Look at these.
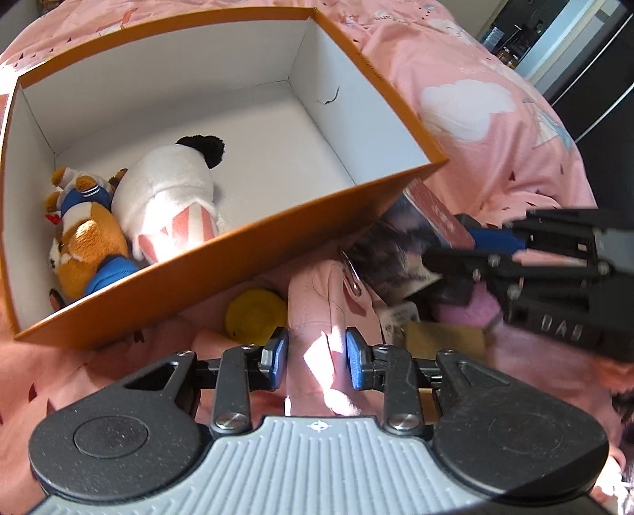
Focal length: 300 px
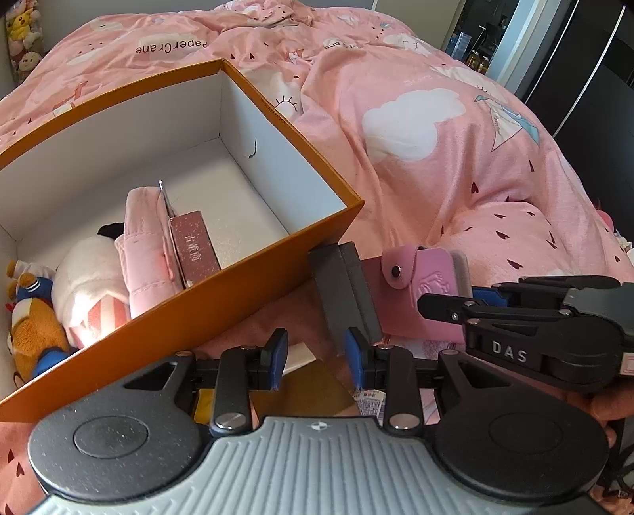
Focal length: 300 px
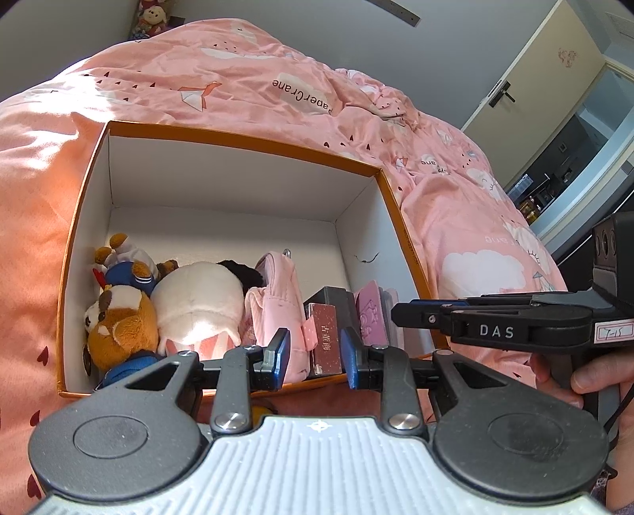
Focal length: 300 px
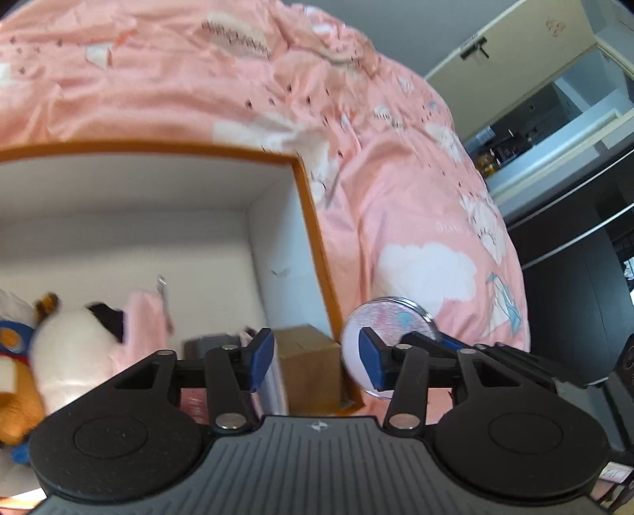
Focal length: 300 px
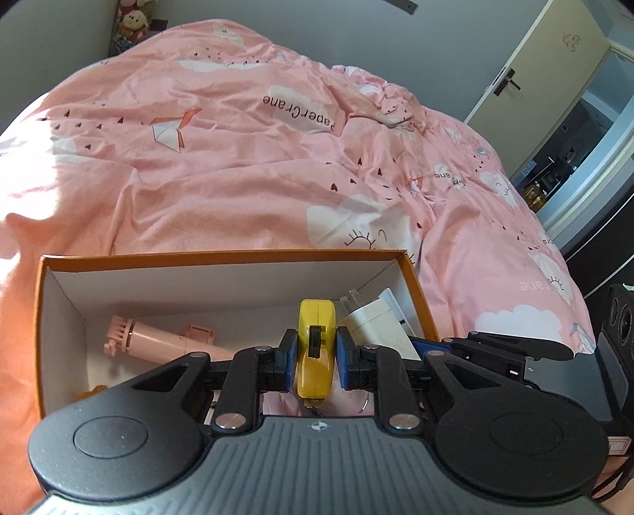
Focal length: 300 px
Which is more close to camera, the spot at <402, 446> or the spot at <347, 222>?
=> spot at <402, 446>
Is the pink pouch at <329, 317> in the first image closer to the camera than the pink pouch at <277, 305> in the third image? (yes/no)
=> Yes.
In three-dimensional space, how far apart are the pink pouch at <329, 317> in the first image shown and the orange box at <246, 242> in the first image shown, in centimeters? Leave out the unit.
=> 5.8
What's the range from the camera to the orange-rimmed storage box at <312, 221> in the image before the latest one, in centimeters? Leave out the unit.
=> 24.0
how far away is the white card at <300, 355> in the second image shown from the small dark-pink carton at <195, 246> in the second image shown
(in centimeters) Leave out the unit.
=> 11.2
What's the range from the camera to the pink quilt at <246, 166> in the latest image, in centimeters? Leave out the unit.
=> 37.1
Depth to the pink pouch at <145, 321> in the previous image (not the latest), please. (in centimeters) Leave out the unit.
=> 16.9
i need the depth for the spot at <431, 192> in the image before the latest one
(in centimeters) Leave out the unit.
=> 48.8
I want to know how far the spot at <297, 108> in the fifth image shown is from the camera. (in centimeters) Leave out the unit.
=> 55.2
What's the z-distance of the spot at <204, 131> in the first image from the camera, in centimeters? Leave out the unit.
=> 26.8
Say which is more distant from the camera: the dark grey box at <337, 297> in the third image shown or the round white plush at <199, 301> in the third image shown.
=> dark grey box
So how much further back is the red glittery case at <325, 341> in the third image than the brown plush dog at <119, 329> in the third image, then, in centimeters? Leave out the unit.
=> 6.2
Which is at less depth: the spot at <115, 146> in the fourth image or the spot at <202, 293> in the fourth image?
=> spot at <115, 146> in the fourth image
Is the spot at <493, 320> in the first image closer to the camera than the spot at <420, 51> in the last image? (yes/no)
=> Yes.
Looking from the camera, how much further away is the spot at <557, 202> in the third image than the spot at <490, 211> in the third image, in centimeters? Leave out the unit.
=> 190.9
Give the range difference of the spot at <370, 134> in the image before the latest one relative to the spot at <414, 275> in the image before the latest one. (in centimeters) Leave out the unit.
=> 17.4
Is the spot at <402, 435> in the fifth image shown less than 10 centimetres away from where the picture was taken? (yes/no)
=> Yes.
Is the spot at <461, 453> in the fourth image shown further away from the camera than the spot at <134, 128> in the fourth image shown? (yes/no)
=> No.
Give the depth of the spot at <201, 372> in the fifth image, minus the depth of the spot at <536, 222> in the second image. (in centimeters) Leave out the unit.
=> -18.2
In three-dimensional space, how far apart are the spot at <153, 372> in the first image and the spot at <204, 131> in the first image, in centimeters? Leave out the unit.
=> 26.5
